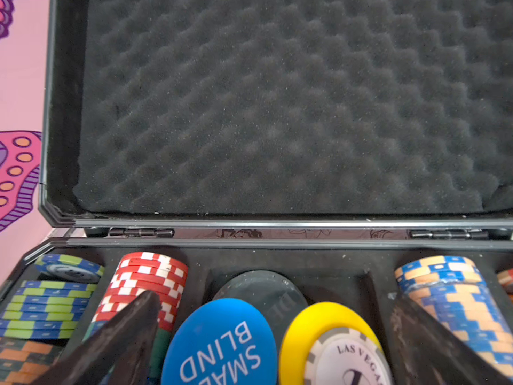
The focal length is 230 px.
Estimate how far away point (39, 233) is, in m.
0.25
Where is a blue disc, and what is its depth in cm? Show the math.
Position in the image: (219, 344)
Endpoints: (171, 341), (275, 341)
Apparent span = 275 - 171 = 104 px
Physical span ≈ 4.6 cm
Depth = focal length × physical span / apparent span = 230 × 4.6 / 104 = 10.2 cm
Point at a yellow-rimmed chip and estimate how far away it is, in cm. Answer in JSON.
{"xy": [338, 351], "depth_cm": 10.0}
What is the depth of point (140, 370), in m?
0.08
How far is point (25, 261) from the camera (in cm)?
13.9
